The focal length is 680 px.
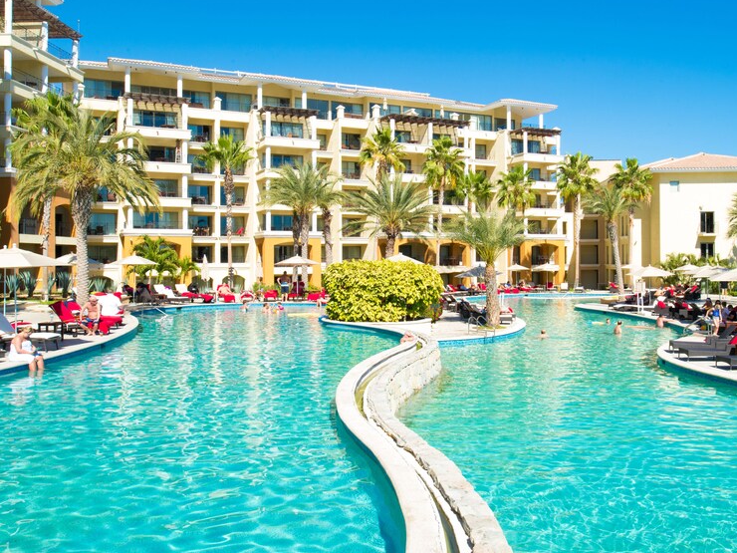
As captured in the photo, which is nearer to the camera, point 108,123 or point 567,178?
point 108,123

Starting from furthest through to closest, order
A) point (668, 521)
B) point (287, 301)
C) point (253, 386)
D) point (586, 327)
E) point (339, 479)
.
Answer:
point (287, 301), point (586, 327), point (253, 386), point (339, 479), point (668, 521)

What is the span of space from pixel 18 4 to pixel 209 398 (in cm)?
3387

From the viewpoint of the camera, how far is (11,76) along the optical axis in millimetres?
35851

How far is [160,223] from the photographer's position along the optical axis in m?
49.2

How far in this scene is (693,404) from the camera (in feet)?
41.8

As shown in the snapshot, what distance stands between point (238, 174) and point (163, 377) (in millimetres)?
40627

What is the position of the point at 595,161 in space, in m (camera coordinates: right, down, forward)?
(22.38, -11.32, 66.06)

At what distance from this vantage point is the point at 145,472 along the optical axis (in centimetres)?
875

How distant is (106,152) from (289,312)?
11380mm

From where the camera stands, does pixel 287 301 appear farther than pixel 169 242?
No

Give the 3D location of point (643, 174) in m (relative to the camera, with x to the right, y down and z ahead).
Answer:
(21.03, -7.76, 50.92)

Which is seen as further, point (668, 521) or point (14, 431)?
point (14, 431)

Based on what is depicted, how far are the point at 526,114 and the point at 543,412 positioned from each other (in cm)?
5717

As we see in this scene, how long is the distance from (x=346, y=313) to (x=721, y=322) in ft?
43.7

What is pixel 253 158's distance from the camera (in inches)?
2037

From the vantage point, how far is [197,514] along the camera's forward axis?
736 centimetres

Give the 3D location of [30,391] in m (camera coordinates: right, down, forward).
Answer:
(-6.72, 2.27, 13.97)

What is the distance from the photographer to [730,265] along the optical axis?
1944 inches

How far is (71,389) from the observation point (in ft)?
46.5

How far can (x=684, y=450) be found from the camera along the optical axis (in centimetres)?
967

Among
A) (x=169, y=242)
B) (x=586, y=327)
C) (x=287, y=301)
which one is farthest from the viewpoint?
(x=169, y=242)

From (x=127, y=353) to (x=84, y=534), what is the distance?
43.5 ft
